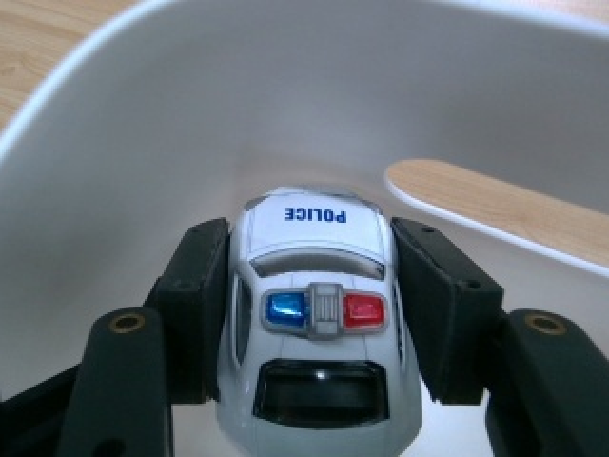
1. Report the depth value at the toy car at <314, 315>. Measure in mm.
78
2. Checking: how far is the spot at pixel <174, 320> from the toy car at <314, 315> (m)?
0.026
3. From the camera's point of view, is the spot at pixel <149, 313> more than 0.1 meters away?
no
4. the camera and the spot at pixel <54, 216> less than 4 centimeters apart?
no
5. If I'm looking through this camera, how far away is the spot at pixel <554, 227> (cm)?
20.3
